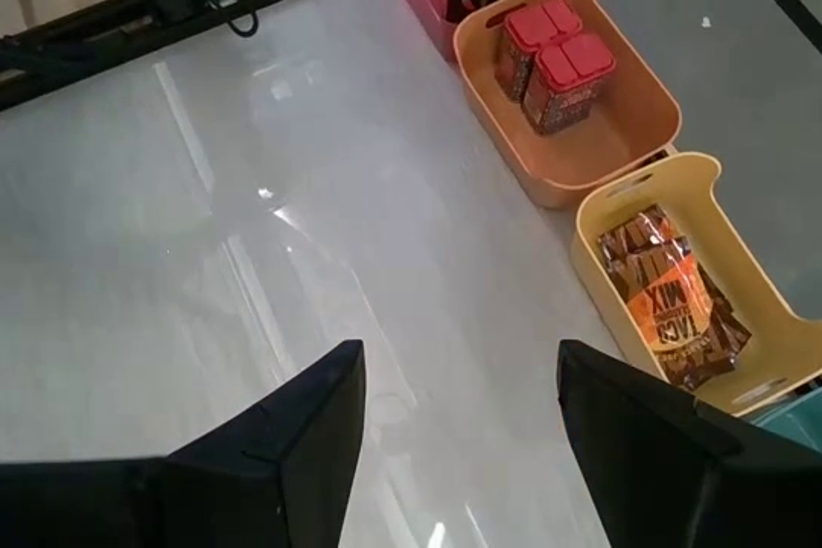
Operator: Splitting the image down the middle and listing items per half, on which half's list, left or right, does the small jar at pixel column 574, row 66 appear?
A) left
B) right
Robot: B
Operator: Suppose a fan blew on the yellow bin at pixel column 787, row 355 from the side that faces the centre of the picture. Which way would it get pushed, right or left?
A) left
B) right
Robot: B
Operator: Of the gripper's right or left sides in the wrist camera view, which one lacks the small jar at pixel column 574, row 66?
A) left
B) right
Robot: A
